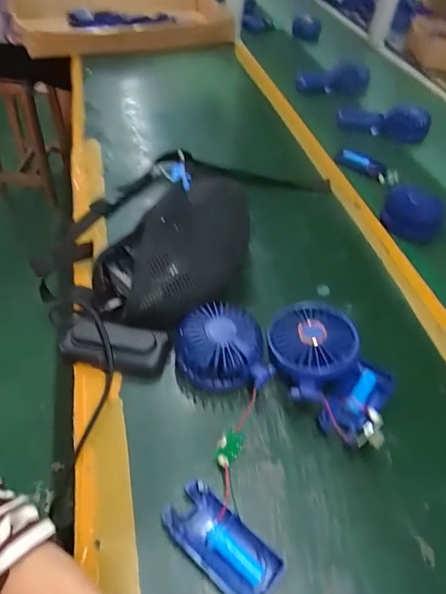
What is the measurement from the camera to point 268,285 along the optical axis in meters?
0.583

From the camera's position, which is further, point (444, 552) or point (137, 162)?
point (137, 162)

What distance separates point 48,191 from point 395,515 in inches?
81.80

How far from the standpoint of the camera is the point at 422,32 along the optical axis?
130.7 centimetres

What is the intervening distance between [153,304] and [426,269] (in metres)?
0.454

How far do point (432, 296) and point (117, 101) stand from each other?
731 millimetres

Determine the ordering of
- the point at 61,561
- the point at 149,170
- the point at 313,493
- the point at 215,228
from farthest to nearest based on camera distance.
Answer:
the point at 149,170
the point at 215,228
the point at 313,493
the point at 61,561

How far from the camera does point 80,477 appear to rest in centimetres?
35.3

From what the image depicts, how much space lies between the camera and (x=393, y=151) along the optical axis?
88.4 cm

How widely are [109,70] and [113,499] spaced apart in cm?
99.9

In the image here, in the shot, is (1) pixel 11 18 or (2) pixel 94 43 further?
(1) pixel 11 18

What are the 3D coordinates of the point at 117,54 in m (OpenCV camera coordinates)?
(-0.268, -0.614, 1.072)

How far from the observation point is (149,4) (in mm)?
1297

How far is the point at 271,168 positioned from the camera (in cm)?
75.7

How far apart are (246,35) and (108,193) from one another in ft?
3.308

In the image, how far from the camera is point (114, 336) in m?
0.422

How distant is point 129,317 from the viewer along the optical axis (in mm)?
440

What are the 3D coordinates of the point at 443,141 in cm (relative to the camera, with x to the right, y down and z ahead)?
(52.2, -36.8, 100.4)

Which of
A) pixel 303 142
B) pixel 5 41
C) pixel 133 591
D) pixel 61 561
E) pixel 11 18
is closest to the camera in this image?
pixel 61 561

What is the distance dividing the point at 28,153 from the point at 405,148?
1760 millimetres

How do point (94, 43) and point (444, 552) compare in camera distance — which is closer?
point (444, 552)

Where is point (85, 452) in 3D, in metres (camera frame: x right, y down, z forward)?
(-0.119, 0.135, 0.366)

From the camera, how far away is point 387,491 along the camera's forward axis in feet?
1.234
